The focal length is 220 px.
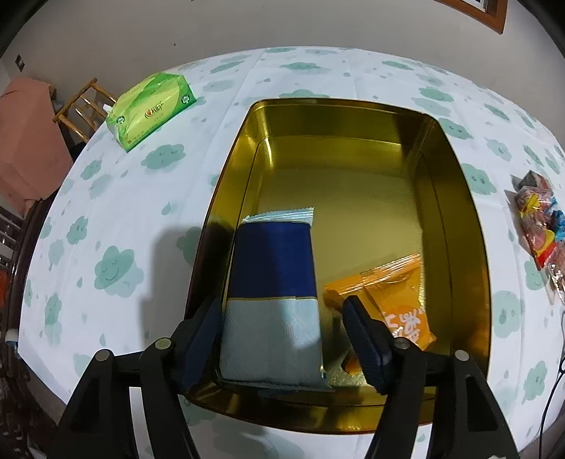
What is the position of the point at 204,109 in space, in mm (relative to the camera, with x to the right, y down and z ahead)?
(-112, -175, 280)

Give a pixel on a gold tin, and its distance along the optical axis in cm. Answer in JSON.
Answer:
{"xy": [465, 211], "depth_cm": 12.3}

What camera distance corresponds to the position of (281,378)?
9.2cm

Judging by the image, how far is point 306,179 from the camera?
19.6 centimetres

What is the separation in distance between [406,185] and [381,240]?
65 millimetres

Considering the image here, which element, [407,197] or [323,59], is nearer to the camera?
[407,197]

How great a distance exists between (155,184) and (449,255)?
0.298 m

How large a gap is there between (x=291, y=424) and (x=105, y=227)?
0.270 m

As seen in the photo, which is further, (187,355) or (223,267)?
(223,267)

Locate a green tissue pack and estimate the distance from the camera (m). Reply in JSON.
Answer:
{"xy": [151, 110], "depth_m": 0.250}

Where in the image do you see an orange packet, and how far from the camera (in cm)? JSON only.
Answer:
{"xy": [396, 299], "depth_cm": 11.5}

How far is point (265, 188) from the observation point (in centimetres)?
19.6

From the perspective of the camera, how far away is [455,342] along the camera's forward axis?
112mm

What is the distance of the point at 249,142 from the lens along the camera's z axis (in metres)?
0.183

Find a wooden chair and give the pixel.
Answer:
(82, 110)

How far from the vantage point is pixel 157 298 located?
0.162 m

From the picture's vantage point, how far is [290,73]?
30.5 cm

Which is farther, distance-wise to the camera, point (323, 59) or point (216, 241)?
point (323, 59)

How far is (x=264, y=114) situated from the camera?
0.191 metres

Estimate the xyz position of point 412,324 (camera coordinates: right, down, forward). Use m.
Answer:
(0.074, 0.053, 0.104)

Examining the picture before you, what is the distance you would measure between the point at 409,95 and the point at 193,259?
36.1cm
